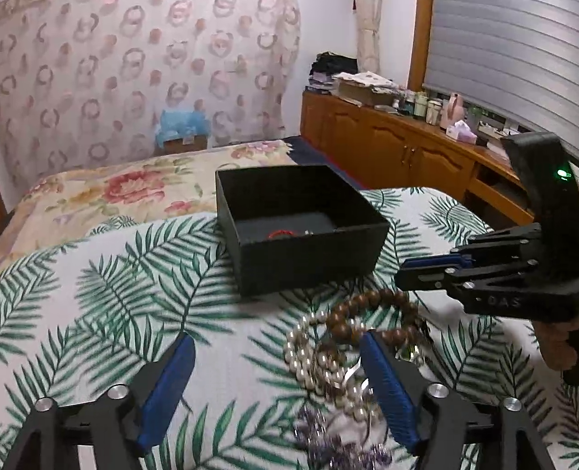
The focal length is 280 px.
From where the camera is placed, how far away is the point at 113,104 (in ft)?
4.89

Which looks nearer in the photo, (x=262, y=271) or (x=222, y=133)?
(x=262, y=271)

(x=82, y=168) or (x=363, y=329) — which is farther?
(x=82, y=168)

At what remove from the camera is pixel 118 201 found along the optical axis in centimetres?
89.2

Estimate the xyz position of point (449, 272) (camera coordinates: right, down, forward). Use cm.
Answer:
(11.2, 2.3, 17.3)

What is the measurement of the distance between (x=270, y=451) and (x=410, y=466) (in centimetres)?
8.9

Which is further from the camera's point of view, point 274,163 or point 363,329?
point 274,163

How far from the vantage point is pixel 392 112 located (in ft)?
5.15

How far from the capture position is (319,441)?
12.3cm

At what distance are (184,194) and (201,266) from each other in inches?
31.59

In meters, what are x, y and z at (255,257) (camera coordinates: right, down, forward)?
(-0.023, 0.015, 0.196)

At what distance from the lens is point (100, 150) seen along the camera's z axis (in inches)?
63.05

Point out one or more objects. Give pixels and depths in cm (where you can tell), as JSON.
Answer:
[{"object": "wooden cabinet", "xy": [393, 149], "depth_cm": 151.1}, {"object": "brown wooden bead bracelet", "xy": [366, 313]}, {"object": "pearl necklace", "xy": [316, 363]}, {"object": "floral bedspread", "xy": [133, 195], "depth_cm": 93.7}, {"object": "black open box", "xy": [302, 231]}]

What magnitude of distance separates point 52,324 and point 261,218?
24.3cm

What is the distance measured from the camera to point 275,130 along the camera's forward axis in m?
2.18

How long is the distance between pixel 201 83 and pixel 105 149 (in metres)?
0.83

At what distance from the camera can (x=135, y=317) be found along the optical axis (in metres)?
0.19

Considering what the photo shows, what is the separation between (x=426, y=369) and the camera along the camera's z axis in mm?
176
